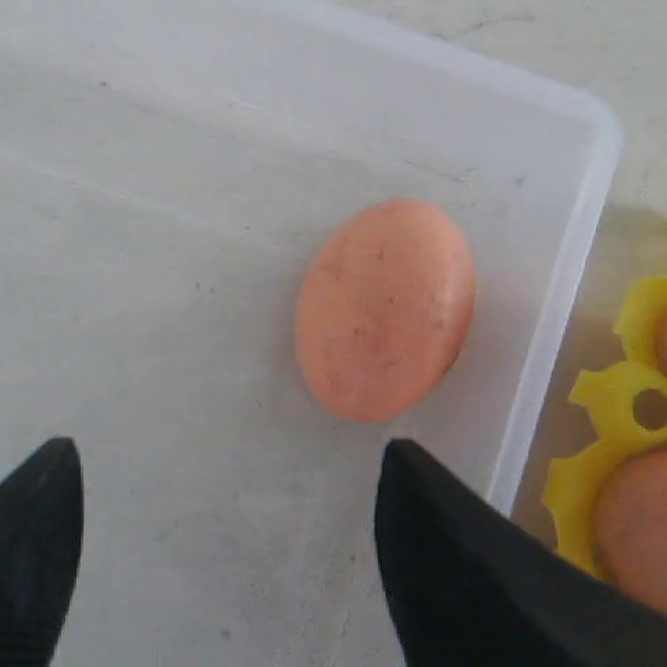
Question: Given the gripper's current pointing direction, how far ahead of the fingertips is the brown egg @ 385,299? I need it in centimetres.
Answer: Counting only the direction the gripper points, the brown egg @ 385,299 is ahead of the jaw tips by 5.1 cm.

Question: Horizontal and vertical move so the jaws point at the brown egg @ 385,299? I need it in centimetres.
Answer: Lining the jaws up with the brown egg @ 385,299 requires a translation of 3.6 cm to the right and 1.6 cm up.

